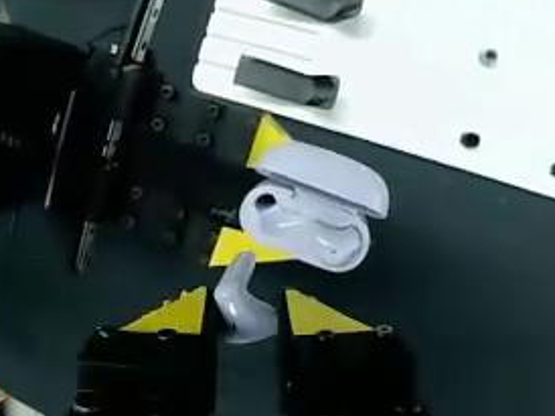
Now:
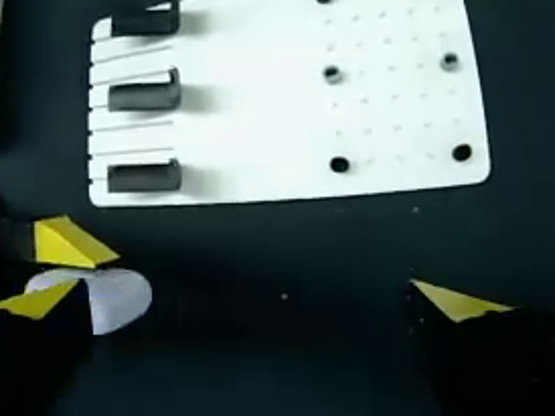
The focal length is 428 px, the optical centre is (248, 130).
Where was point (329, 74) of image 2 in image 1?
[487, 55]
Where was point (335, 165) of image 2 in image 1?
[466, 139]
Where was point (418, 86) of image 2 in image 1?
[548, 100]
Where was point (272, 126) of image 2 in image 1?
[420, 80]
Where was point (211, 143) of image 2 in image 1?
[357, 70]
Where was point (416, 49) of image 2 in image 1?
out of view
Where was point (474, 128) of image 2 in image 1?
out of view
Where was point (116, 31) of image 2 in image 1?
out of view
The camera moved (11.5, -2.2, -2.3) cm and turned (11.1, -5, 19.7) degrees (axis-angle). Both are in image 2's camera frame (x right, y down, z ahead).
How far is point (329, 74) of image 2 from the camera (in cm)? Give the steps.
In image 1: (487, 55)
Lens distortion: too large to triangulate
Estimated depth ~ 28.0 cm
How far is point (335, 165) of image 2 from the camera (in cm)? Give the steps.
In image 1: (466, 139)
Lens distortion: too large to triangulate
Estimated depth ~ 26.8 cm
